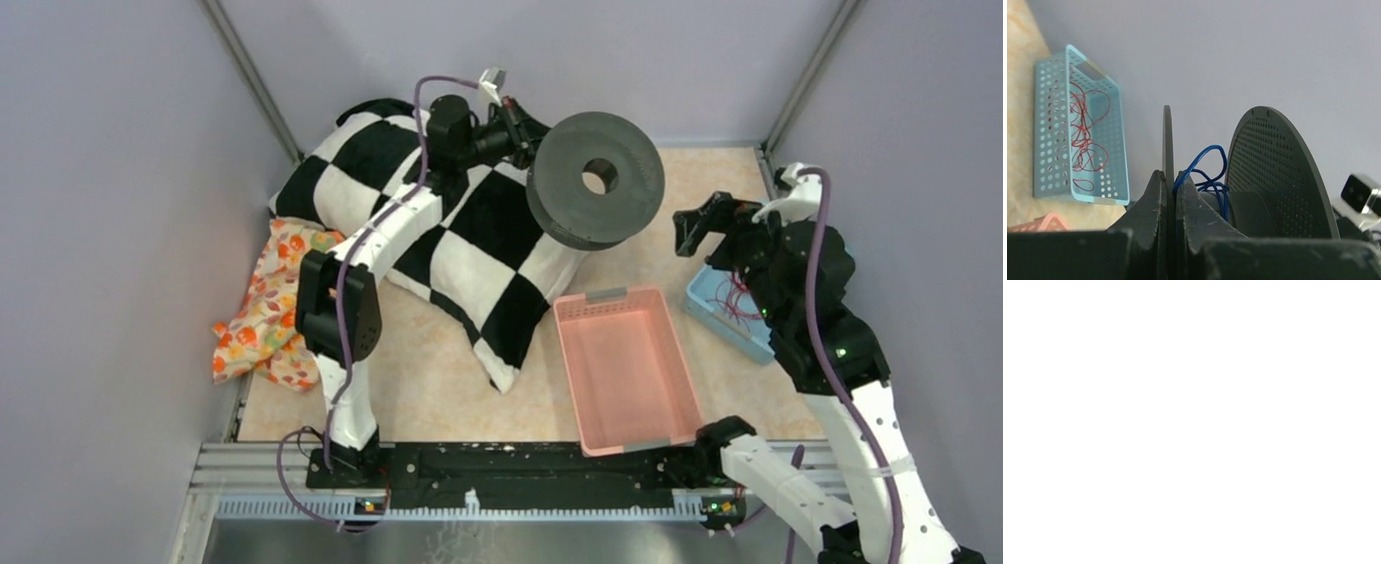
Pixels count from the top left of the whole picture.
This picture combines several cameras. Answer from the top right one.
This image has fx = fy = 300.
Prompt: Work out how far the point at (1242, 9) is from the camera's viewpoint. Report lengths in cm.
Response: approximately 63.2cm

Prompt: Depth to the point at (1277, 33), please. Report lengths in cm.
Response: approximately 64.7cm

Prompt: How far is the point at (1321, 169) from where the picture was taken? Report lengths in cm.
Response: approximately 80.4cm

